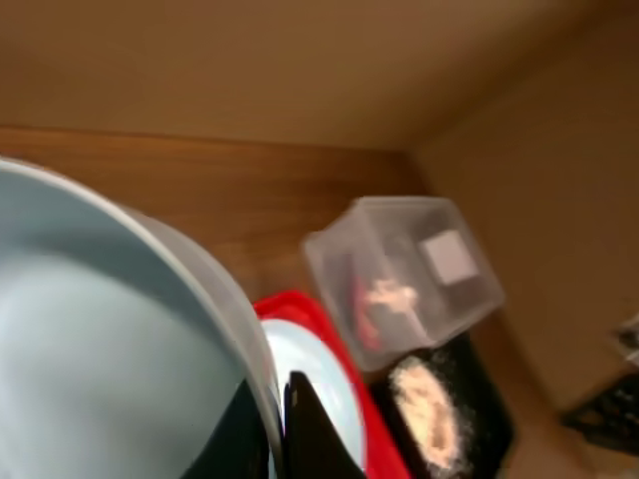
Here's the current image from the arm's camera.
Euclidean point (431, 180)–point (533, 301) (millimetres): 333
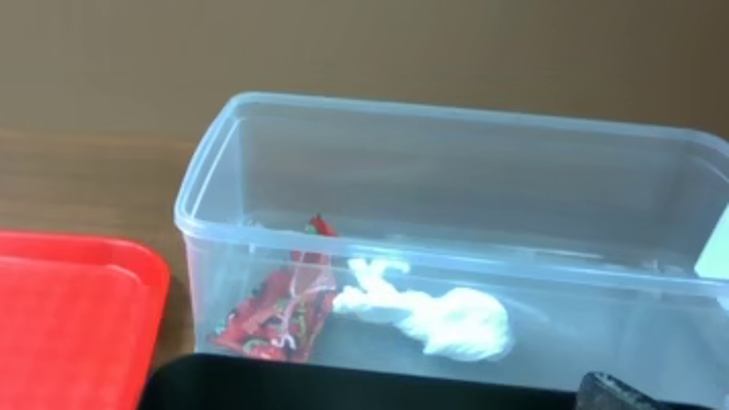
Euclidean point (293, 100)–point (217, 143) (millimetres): 81
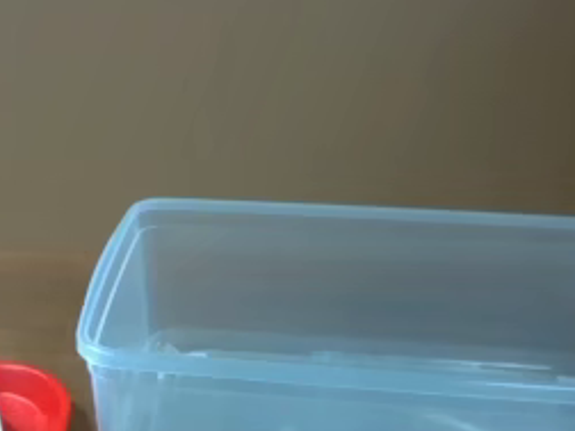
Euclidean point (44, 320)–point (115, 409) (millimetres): 232
